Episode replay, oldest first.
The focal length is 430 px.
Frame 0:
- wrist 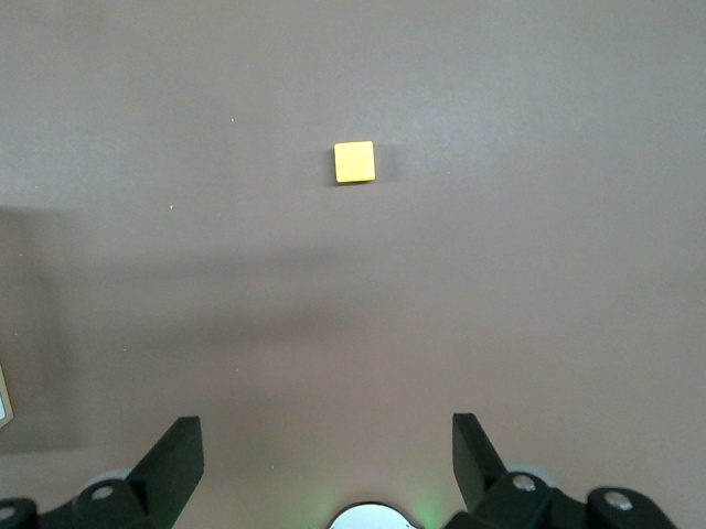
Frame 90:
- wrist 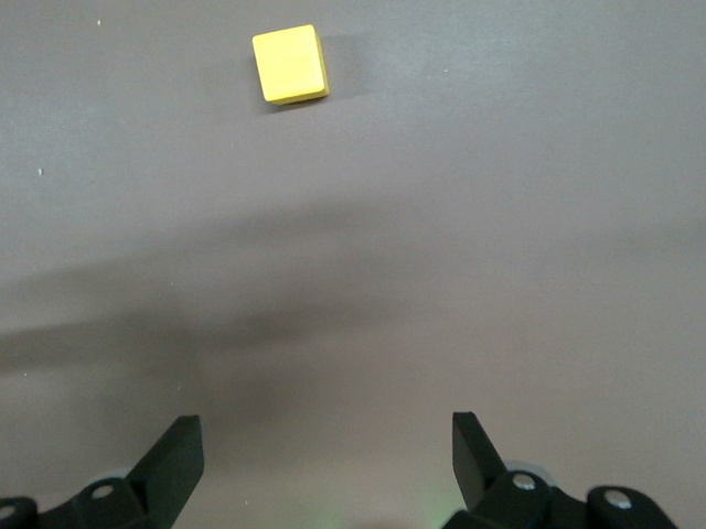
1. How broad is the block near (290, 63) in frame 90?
About 5.3 cm, judging by the image.
